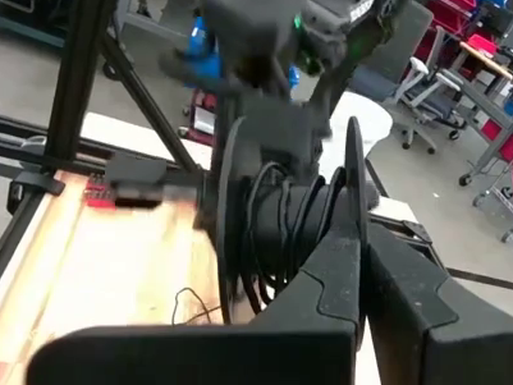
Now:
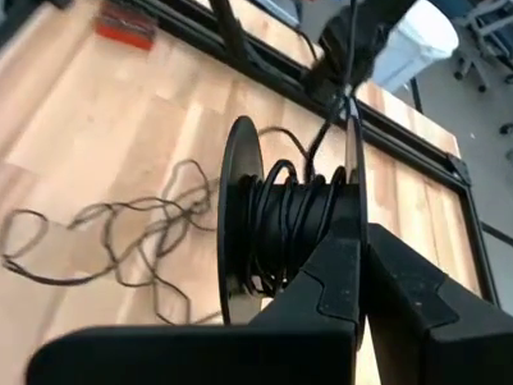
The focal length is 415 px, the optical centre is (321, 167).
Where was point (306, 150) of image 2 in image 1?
hidden
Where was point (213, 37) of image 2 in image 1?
[181, 182]
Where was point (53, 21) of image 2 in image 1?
[52, 207]
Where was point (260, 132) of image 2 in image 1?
hidden
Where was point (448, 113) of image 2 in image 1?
[407, 181]
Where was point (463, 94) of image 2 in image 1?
[416, 159]
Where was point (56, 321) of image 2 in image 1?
out of view
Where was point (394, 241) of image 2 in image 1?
on the gripper
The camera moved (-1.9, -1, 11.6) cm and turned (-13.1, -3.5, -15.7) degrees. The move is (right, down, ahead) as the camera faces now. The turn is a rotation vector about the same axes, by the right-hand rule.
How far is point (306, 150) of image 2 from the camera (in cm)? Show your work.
Same point in image 1: hidden, so can't triangulate
Depth ≈ 60.3 cm
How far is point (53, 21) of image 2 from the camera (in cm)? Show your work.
Same point in image 1: (52, 207)
Lens distortion: small
Without the rotation = (52, 207) rotated by (13.1, 3.5, 15.7) degrees = (93, 43)
Disparity in x = 93 − 53 = 40 px
Pixels from centre = 93 − 321 = -228 px
Depth = (focal length × move right − pixels from centre × move ahead) / disparity = (415 × (-1.9) − (-228) × 11.6) / 40 = (-788.5 − (-2644.8)) / 40 = 1856.3 / 40 = 46.4 cm
